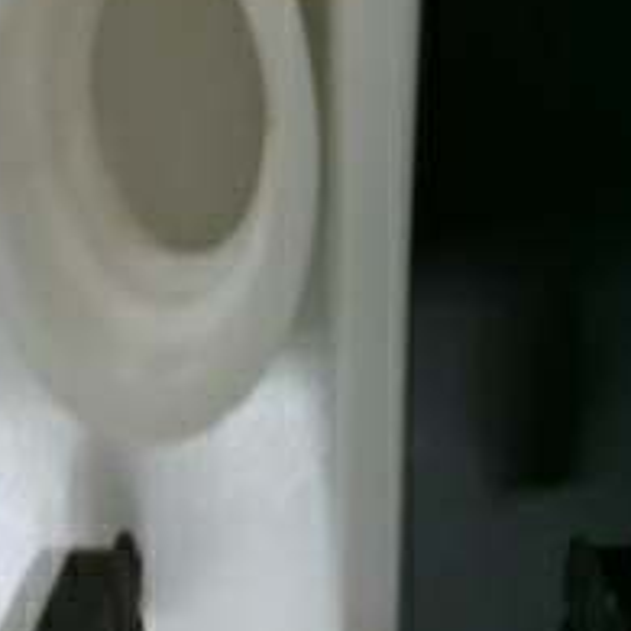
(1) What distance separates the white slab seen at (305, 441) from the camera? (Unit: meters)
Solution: Roughly 0.090m from the viewpoint.
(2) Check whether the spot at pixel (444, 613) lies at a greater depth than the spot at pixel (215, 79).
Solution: Yes
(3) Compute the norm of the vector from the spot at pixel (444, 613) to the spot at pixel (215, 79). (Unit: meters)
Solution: Looks like 0.071m.
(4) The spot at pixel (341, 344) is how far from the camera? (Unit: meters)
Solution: About 0.076m.
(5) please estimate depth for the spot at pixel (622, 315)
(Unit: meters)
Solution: Somewhere near 0.089m.
